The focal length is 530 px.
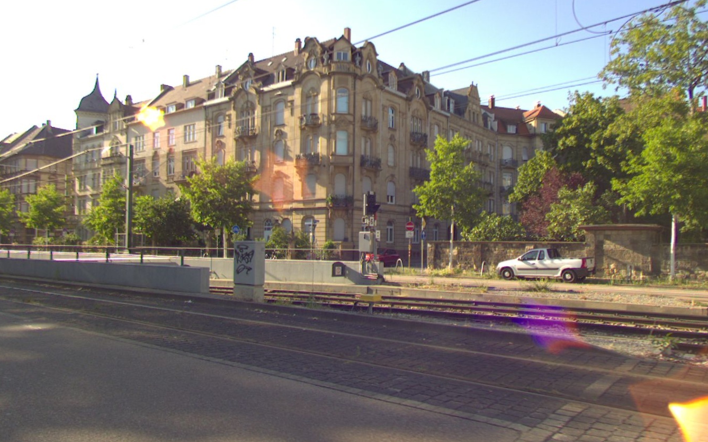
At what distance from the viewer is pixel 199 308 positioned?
11.7 metres

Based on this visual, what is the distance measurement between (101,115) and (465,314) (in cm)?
7589

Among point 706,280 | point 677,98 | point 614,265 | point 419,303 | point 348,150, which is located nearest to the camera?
point 419,303

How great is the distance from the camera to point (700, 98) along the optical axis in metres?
24.1

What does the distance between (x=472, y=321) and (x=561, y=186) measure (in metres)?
23.2

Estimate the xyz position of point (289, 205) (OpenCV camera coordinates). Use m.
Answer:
(-6.03, -1.40, 49.02)

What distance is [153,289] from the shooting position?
14.2m

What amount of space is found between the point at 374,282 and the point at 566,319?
8466 mm

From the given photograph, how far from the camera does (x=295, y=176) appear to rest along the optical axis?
159 feet

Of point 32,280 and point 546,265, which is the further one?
point 546,265

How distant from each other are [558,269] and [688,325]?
13.5m

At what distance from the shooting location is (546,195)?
108 ft

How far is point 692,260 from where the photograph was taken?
24692mm

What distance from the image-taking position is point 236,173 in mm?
40651

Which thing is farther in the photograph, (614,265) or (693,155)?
(614,265)

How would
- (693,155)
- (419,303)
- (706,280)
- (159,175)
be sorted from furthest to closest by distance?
(159,175) > (706,280) > (693,155) > (419,303)

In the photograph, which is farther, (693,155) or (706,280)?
(706,280)

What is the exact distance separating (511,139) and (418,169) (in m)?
24.6

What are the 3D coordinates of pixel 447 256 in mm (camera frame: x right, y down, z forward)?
(5676, 2110, 32271)

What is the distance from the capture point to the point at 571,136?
35.4m

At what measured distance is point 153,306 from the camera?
462 inches

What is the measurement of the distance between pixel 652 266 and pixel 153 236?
1702 inches

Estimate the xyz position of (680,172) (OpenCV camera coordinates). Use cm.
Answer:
(1298, -188, 2132)
